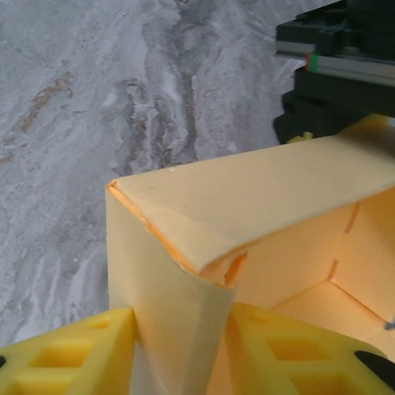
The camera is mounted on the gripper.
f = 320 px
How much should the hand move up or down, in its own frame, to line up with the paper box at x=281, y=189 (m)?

Up by 0.038m.

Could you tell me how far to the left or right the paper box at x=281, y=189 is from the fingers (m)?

Right by 0.026m.

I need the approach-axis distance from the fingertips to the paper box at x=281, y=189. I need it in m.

~0.006m.

